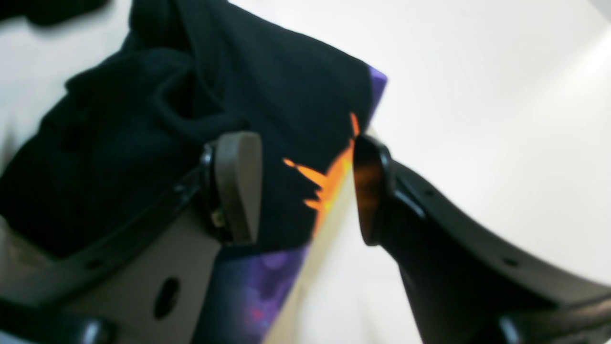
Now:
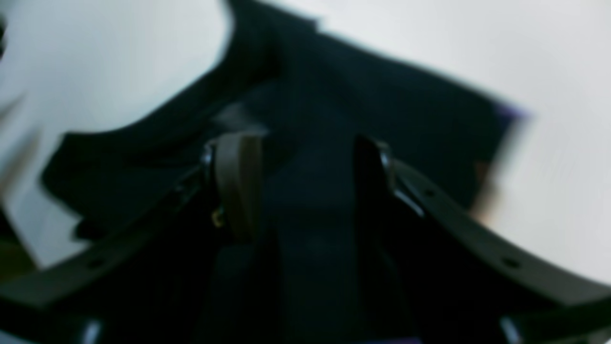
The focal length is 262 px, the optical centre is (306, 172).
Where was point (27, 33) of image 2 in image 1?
out of view
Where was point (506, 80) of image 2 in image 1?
[394, 54]
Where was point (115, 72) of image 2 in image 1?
[16, 47]
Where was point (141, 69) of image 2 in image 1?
[44, 44]
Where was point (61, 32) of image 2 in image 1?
out of view
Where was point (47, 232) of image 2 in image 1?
out of view
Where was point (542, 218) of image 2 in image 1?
[419, 165]
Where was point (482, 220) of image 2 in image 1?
hidden
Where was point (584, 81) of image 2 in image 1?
[456, 55]
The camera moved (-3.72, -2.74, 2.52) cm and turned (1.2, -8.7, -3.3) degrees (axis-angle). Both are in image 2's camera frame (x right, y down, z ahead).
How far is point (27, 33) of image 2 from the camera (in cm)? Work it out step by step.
Same point in image 1: out of view, so can't triangulate
Estimated depth ≈ 25.2 cm
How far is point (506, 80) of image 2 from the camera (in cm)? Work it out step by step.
Same point in image 1: (394, 54)
Lens distortion: small
Corrected for the turn = (394, 54) rotated by (-1.2, 8.7, 3.3) degrees = (447, 60)
Parallax in x = 447 − 506 = -59 px
Pixels from centre = 447 − 306 = 141 px
Depth = (focal length × move right − pixels from centre × move ahead) ÷ parallax = (262 × (-3.72) − 141 × 2.52) ÷ (-59) = (-974.64 − 355.32) ÷ (-59) = -1329.96 ÷ (-59) = 22.5 cm
